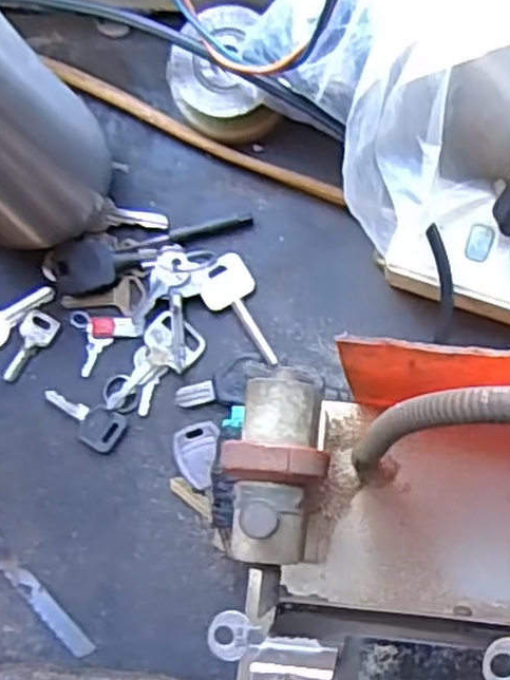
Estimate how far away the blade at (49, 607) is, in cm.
38.9
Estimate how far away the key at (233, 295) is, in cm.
40.1
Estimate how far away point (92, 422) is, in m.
0.395
